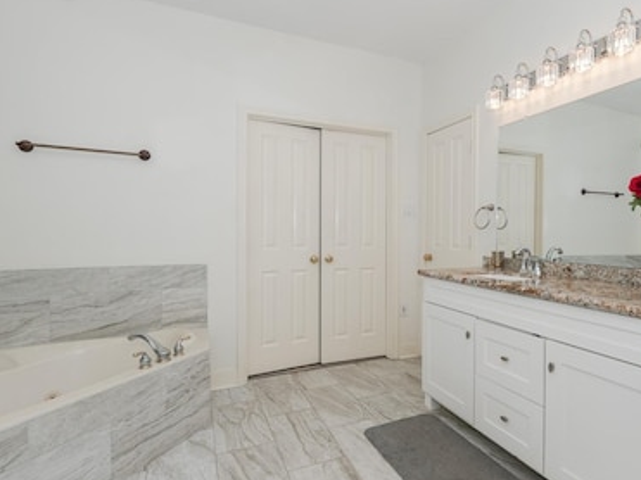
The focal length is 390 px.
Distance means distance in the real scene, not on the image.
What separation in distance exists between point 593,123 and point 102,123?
2.84 meters

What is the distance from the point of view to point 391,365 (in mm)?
3109

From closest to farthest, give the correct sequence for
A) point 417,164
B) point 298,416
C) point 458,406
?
point 458,406, point 298,416, point 417,164

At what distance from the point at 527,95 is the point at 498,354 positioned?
157 cm

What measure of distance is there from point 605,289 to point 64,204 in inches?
117

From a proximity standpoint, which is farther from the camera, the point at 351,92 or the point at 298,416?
the point at 351,92

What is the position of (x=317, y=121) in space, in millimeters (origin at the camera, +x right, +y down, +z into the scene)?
(17, -913, 3050)

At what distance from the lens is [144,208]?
274 centimetres

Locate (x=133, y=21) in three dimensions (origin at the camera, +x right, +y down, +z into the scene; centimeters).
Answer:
(-113, -138, 271)

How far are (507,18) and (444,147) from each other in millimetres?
960

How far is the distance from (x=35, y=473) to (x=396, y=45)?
3.21 m

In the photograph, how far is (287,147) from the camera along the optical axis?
309 centimetres

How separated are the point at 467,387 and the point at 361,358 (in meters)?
1.50

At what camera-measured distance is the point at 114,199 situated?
2.69 m

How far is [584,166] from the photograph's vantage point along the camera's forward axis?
1.82m

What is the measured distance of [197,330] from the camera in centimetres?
265

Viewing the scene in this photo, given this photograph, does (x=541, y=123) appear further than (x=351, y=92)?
No

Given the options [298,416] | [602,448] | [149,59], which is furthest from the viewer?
[149,59]

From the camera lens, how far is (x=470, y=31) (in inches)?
105

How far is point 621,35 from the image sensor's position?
154 centimetres

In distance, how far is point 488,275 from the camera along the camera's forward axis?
207cm

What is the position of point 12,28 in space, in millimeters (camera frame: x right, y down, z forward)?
(-1658, -1176, 2504)

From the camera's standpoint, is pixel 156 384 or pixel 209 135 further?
pixel 209 135
